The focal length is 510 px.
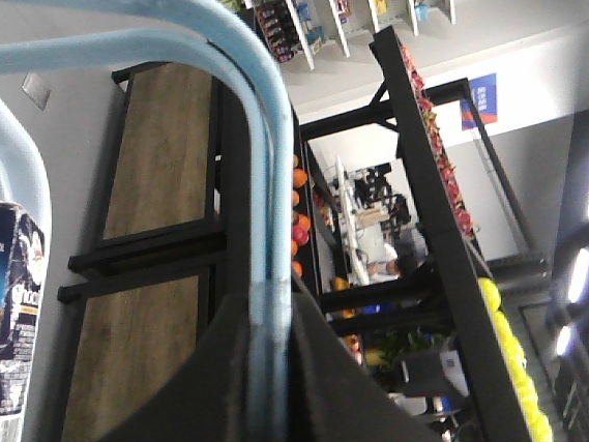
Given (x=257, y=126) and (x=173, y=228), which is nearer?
(x=257, y=126)

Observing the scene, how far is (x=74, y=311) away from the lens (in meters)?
1.73

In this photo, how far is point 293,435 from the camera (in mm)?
89

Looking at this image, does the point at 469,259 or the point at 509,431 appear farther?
the point at 469,259

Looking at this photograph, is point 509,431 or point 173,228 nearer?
point 509,431

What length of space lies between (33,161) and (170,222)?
157.7 centimetres

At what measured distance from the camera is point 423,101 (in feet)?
7.38

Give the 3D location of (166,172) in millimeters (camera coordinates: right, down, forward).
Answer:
(-494, -187, 1943)

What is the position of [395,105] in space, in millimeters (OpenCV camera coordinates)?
(426, -490, 2167)

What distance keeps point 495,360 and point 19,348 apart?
4.730ft

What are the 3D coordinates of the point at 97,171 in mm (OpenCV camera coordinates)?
(-837, -212, 2144)

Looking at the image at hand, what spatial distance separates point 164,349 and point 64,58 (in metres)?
1.40

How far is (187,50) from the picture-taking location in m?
0.13

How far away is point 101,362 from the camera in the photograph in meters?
1.49

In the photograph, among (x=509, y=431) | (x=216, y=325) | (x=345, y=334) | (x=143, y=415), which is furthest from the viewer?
(x=345, y=334)

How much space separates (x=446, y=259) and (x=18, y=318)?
5.173 feet

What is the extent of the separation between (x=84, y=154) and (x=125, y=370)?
3.320ft

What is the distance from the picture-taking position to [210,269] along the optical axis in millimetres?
1566

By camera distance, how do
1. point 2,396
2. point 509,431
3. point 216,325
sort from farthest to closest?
point 509,431 > point 2,396 > point 216,325

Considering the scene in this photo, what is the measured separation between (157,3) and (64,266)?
185.8cm

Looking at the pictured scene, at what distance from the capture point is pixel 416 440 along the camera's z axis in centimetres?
6.8

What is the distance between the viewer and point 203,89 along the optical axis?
2.17 meters

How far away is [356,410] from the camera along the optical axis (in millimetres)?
75
